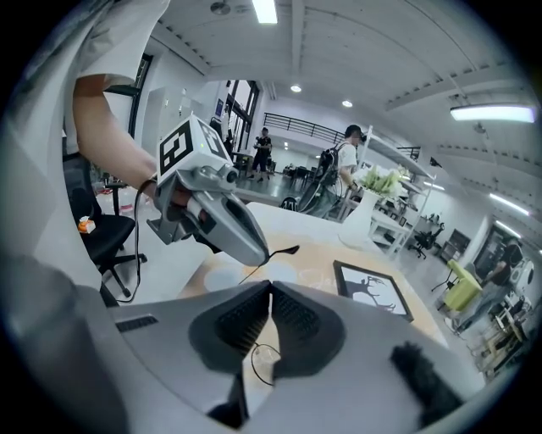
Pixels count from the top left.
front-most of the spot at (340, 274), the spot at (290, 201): The spot at (340, 274)
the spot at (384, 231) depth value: 248 cm
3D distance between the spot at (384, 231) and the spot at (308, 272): 341 cm
